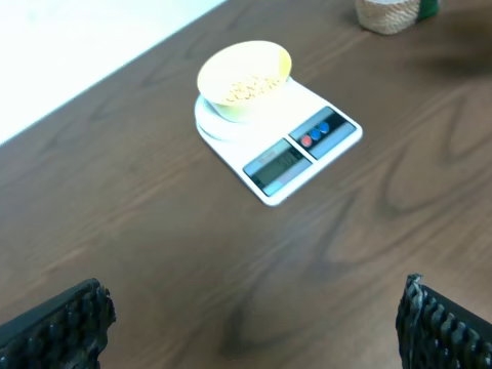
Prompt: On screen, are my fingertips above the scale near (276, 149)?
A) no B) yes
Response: A

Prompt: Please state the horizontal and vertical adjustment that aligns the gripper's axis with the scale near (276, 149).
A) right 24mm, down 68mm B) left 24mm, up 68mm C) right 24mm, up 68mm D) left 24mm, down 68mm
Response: A

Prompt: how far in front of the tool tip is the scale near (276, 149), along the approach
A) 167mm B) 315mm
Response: B

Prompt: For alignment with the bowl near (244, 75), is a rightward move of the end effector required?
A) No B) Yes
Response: A

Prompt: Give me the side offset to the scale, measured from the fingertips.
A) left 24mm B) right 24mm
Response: B

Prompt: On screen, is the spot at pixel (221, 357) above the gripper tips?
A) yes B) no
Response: B

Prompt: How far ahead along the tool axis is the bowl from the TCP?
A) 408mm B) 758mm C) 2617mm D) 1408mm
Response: A

